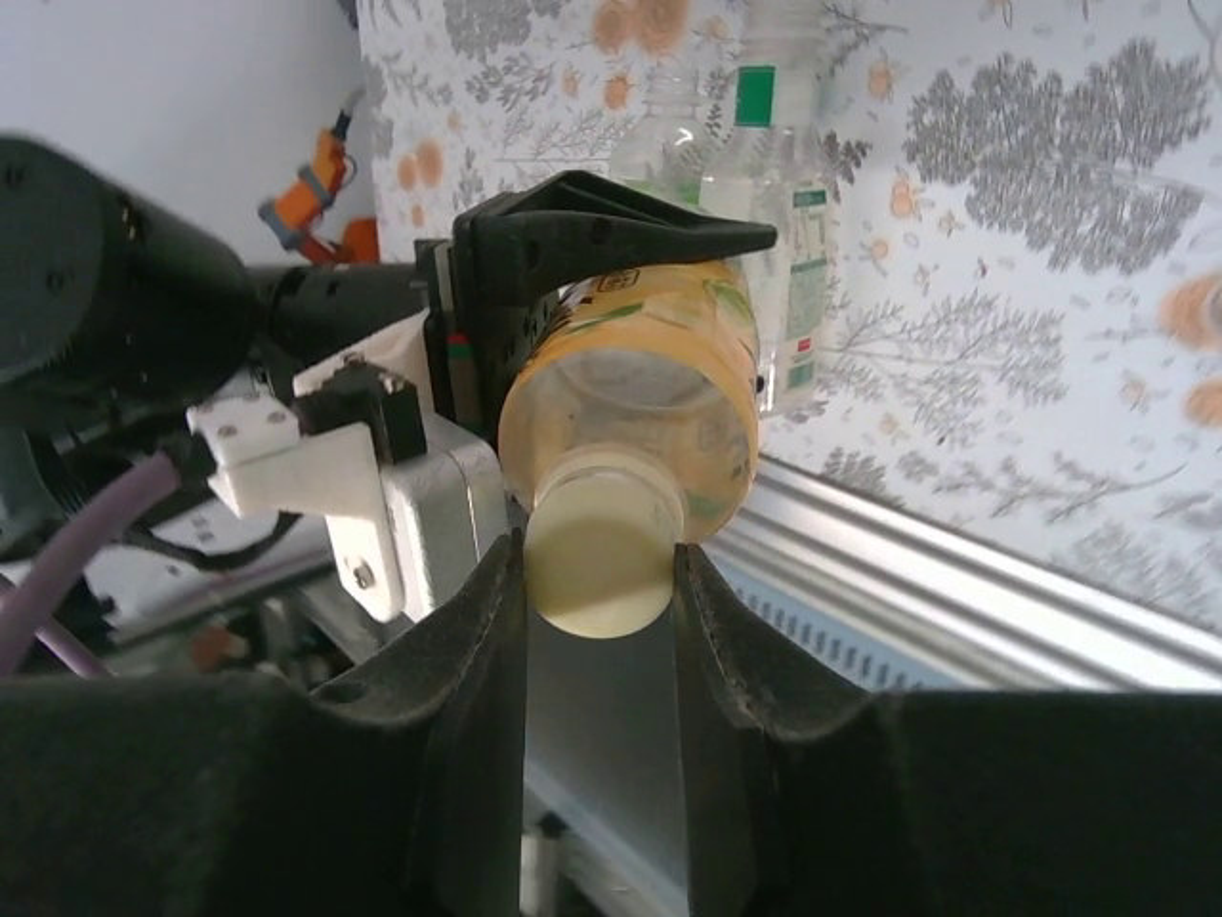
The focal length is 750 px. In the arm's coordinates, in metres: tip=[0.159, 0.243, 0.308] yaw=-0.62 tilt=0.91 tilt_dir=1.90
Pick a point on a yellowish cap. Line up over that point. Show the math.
Yellowish cap: pixel (604, 530)
Spot straight below the gripper: (605, 552)
Gap right in the picture ≈ 0.004 m
Gap up in the picture ≈ 0.008 m
Picture right, in the arm's axes = (cos(yaw), sin(yaw)) = (cos(-0.62), sin(-0.62)) = (0.814, -0.581)
Picture up, in the arm's axes = (-sin(yaw), cos(yaw)) = (0.581, 0.814)
Move = gap right × picture right + gap up × picture up = 0.004 × (0.814, -0.581) + 0.008 × (0.581, 0.814) = (0.008, 0.004) m
New position = tip + move = (0.159, 0.243) + (0.008, 0.004) = (0.167, 0.247) m
Distance to move = √(0.008² + 0.004²) = 0.009 m
Lined up before moving (within 0.02 m)? 0.009 < 0.02, so yes
